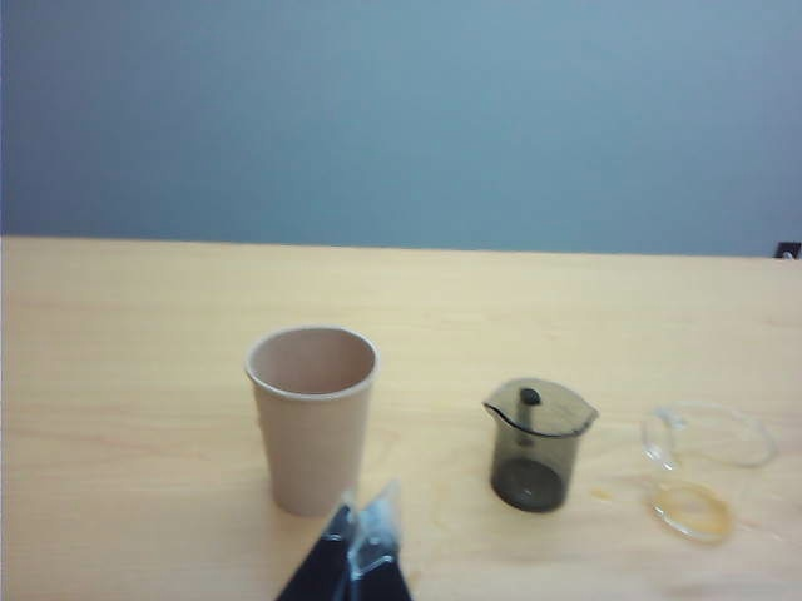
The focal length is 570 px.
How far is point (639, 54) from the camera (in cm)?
155.6
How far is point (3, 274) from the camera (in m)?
0.594
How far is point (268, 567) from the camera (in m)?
0.303
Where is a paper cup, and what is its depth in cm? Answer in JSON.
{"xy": [310, 372], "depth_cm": 35.5}
